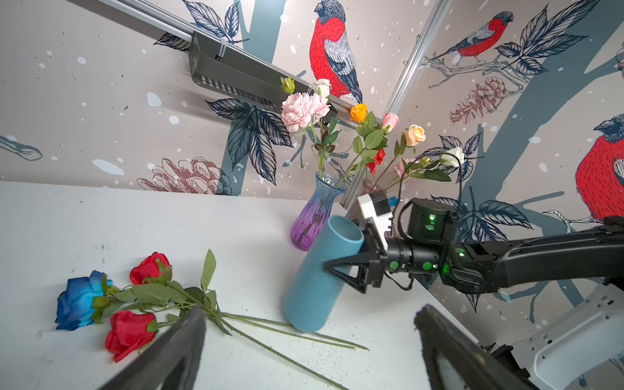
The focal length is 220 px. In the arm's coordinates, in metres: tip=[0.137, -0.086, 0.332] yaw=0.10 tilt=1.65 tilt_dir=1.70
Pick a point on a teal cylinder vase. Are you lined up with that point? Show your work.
Teal cylinder vase: pixel (313, 293)
Spot straight below the gripper: below the picture
Error right in the picture ~ 0.094 m
Error up in the picture ~ 0.239 m
Picture right, in the arm's axes = (cos(yaw), sin(yaw)) = (cos(0.10), sin(0.10)) = (0.995, 0.100)
Picture up, in the arm's axes = (-sin(yaw), cos(yaw)) = (-0.100, 0.995)
Move = error right * picture right + error up * picture up = 0.094 * (0.995, 0.100) + 0.239 * (-0.100, 0.995) = (0.070, 0.247) m
Target = tip + move = (0.137, -0.086) + (0.070, 0.247) = (0.207, 0.161) m
Length of the move = sqrt(0.070**2 + 0.247**2) = 0.257 m
Lined up (within 0.02 m)? 0.257 >= 0.02, so no
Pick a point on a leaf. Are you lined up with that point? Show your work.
Leaf: pixel (209, 262)
Spot straight below the gripper: below the picture
Error right in the picture ~ -0.103 m
Error up in the picture ~ 0.276 m
Picture right, in the arm's axes = (cos(yaw), sin(yaw)) = (cos(0.10), sin(0.10)) = (0.995, 0.100)
Picture up, in the arm's axes = (-sin(yaw), cos(yaw)) = (-0.100, 0.995)
Move = error right * picture right + error up * picture up = -0.103 * (0.995, 0.100) + 0.276 * (-0.100, 0.995) = (-0.130, 0.264) m
Target = tip + move = (0.137, -0.086) + (-0.130, 0.264) = (0.007, 0.178) m
Length of the move = sqrt((-0.130)**2 + 0.264**2) = 0.294 m
Lined up (within 0.02 m)? 0.294 >= 0.02, so no
